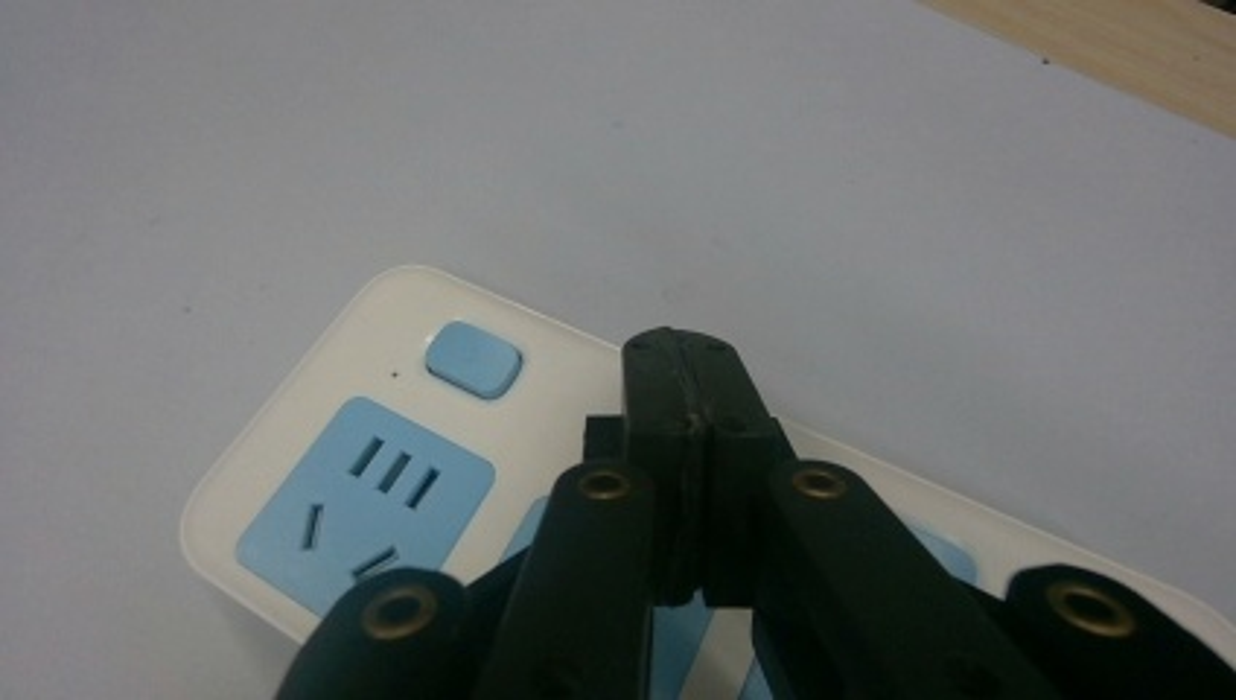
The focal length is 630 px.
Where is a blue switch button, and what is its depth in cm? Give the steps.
Location: (473, 360)
Edge pixels: (460, 387), (486, 334)
Apparent size = sqrt((486 - 460)^2 + (387 - 334)^2) = 59 px
True size: about 1.1 cm
Distance from the camera = focal length * true size / apparent size = 630 * 1.1 / 59 = 11.7 cm
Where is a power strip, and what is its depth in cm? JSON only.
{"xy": [392, 465], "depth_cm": 11.2}
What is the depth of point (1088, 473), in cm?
13.4
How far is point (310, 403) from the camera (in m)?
0.12
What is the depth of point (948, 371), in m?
0.15
